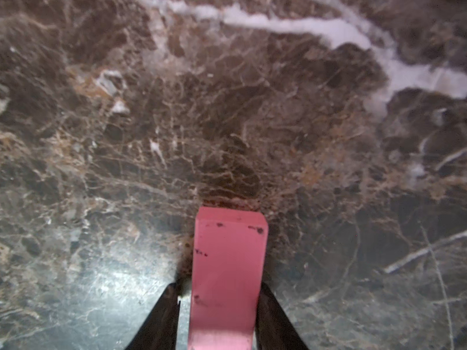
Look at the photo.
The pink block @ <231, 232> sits 3.6 cm from the gripper's fingertips.
